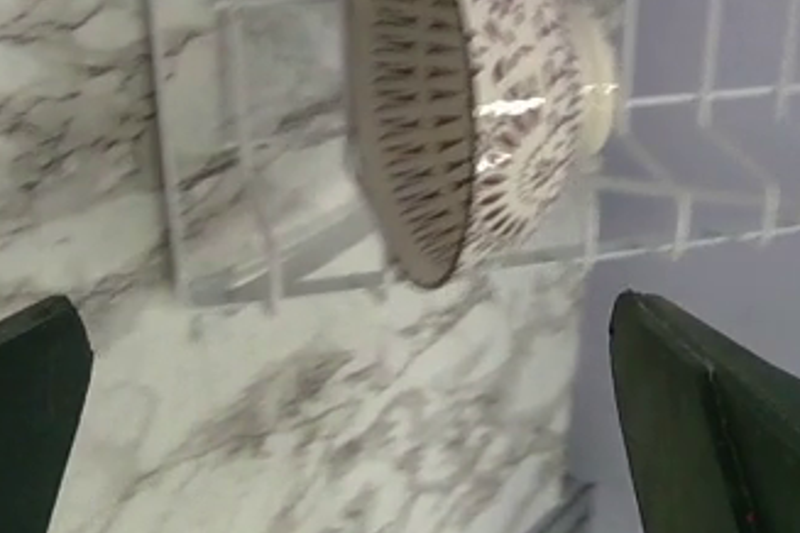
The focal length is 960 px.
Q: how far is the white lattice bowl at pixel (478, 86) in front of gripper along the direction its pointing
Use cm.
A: 8.8 centimetres
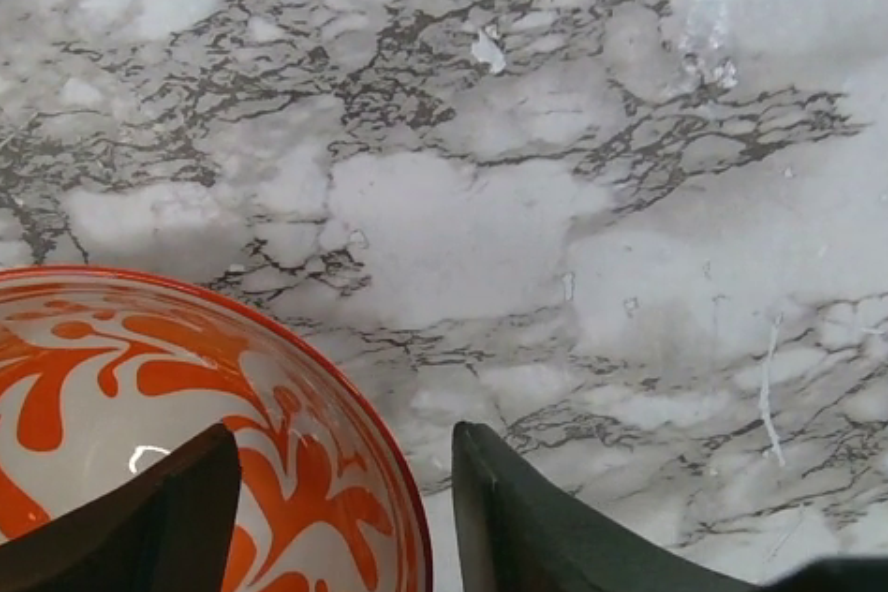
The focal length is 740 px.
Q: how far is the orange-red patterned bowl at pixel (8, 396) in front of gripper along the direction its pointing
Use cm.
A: 0.9 centimetres
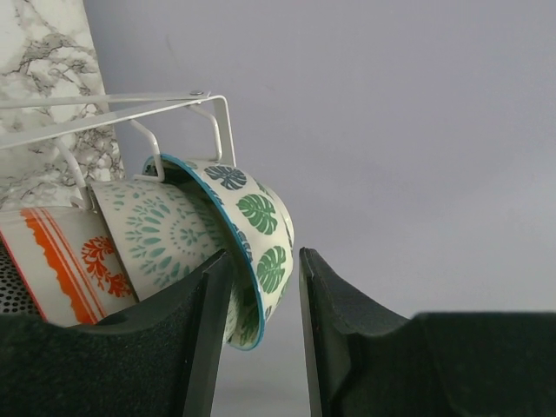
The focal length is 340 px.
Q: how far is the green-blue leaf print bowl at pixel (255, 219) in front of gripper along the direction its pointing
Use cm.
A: 2.1 centimetres
